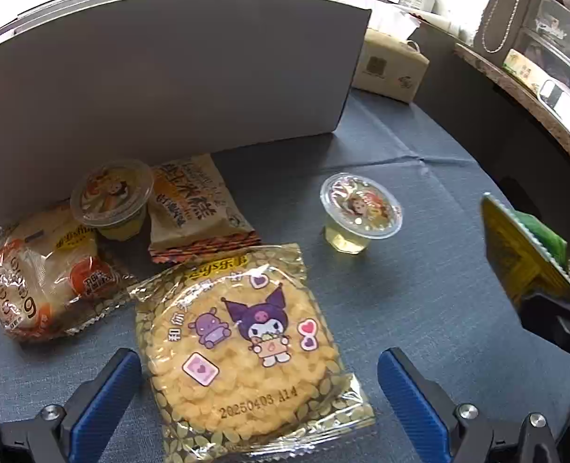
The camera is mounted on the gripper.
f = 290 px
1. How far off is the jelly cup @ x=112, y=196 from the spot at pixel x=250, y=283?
8.2 cm.
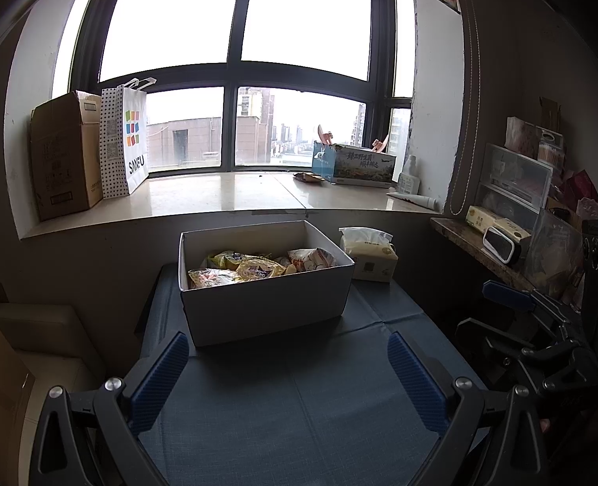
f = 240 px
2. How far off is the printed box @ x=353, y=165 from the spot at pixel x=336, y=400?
86.0 cm.
